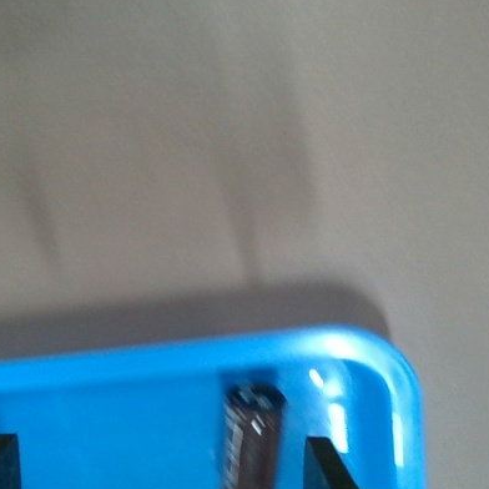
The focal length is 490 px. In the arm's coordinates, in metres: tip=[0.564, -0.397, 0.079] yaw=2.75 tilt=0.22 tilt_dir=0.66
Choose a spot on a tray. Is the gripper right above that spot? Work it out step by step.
Tray: at (101, 374)
Going straight down, the gripper lands at: (190, 354)
Error right in the picture ~ -0.036 m
Error up in the picture ~ 0.004 m
Picture right, in the arm's axes = (cos(yaw), sin(yaw)) = (cos(2.75), sin(2.75)) = (-0.924, 0.382)
Picture up, in the arm's axes = (-sin(yaw), cos(yaw)) = (-0.382, -0.924)
Move = error right * picture right + error up * picture up = -0.036 * (-0.924, 0.382) + 0.004 * (-0.382, -0.924) = (0.032, -0.017) m
Target = tip + move = (0.564, -0.397) + (0.032, -0.017) = (0.596, -0.414) m
Distance to move = sqrt(0.032**2 + (-0.017)**2) = 0.036 m
Lined up (within 0.02 m)? 0.036 >= 0.02, so no
